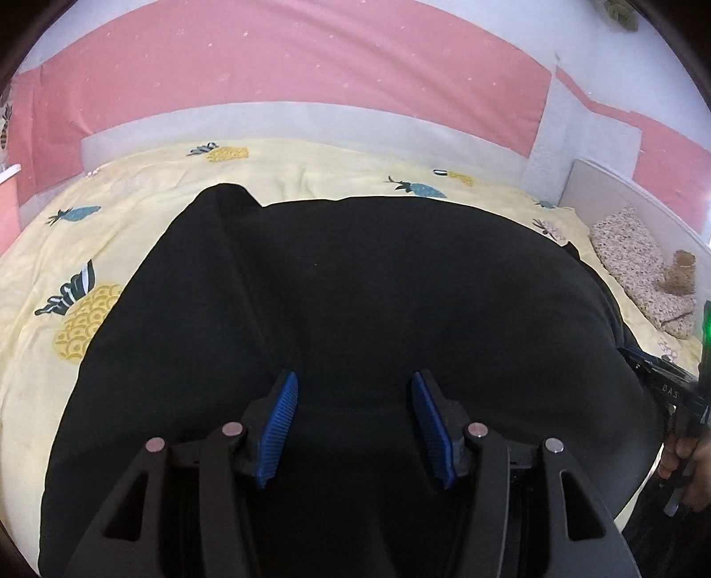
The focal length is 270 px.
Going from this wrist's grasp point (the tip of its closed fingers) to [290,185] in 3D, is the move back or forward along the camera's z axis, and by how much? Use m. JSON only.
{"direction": "forward", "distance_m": 0.350}

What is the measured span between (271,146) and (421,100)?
1.562ft

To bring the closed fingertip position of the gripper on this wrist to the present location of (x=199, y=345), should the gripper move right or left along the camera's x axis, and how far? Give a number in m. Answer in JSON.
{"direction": "left", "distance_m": 0.074}

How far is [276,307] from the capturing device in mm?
138

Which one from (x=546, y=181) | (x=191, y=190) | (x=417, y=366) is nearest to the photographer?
(x=417, y=366)

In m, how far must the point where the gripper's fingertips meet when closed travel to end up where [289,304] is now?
0.049

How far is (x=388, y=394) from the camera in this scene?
12.1cm

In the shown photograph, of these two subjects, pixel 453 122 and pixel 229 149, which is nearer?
pixel 229 149

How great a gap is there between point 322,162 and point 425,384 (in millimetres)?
649

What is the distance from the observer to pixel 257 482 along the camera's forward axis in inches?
2.36

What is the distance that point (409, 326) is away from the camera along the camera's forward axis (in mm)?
136

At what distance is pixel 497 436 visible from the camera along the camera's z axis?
67 mm

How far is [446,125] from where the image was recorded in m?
0.709

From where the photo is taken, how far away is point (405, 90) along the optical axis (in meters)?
0.621

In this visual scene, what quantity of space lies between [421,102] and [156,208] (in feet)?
2.557

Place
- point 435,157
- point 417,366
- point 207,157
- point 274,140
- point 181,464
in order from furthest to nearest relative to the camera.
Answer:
point 435,157 > point 274,140 > point 207,157 > point 417,366 > point 181,464

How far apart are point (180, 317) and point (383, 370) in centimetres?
10.7

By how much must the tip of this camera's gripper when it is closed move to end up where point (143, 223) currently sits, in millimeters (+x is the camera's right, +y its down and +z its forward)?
(-302, -158, 170)

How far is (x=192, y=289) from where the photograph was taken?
135 millimetres

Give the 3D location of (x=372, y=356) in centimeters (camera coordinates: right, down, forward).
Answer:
(1.0, 2.3, 12.8)

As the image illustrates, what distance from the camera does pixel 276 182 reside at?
48.3 centimetres

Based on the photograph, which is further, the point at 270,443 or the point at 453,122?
the point at 453,122

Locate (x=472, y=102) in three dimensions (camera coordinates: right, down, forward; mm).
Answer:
(402, -685, 656)

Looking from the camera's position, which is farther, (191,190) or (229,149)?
(229,149)

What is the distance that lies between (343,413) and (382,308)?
0.181 ft

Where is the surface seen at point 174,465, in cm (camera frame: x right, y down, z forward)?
(-5.1, 4.6, 5.8)
